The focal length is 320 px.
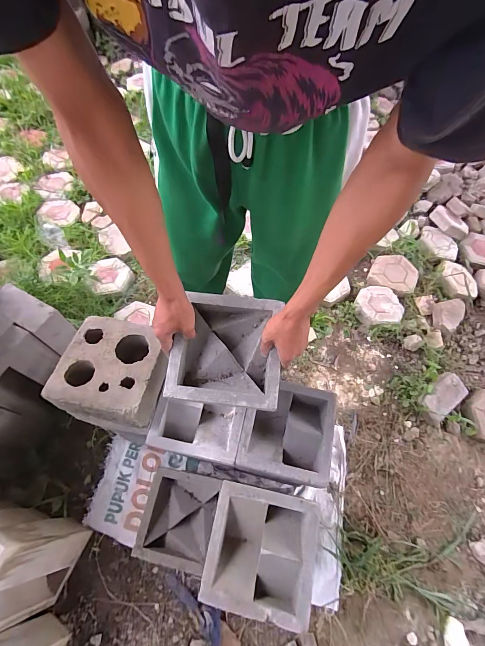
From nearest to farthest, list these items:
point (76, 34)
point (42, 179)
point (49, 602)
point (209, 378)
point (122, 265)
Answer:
point (76, 34) < point (209, 378) < point (49, 602) < point (122, 265) < point (42, 179)

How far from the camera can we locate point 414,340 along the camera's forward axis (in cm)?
129.2

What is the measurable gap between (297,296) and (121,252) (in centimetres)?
121.8

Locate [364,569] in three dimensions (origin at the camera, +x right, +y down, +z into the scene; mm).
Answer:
(364, 738, 954)

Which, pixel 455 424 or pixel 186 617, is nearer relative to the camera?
pixel 186 617

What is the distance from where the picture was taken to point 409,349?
127.4cm

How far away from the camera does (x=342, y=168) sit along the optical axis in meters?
0.485

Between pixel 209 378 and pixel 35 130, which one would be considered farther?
pixel 35 130

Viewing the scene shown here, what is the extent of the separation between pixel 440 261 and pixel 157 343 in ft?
4.528

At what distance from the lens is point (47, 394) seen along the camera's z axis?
2.050 ft

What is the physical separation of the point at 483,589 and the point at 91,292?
1718mm

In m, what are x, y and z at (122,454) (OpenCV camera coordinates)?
(-0.411, 0.449, 1.090)

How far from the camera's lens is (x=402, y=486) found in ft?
3.551

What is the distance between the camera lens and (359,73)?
0.775ft

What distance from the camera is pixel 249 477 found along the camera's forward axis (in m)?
1.069

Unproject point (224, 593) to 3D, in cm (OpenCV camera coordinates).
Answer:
(-3.2, 48.8, 57.6)

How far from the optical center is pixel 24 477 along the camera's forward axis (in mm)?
1024

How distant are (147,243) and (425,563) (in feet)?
4.042

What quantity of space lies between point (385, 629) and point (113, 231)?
69.77 inches

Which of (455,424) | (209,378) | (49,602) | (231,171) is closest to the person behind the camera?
(231,171)

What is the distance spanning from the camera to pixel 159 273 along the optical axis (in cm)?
48.3

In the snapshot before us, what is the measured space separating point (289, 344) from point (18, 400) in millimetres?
938

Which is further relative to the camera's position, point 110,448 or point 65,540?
point 110,448
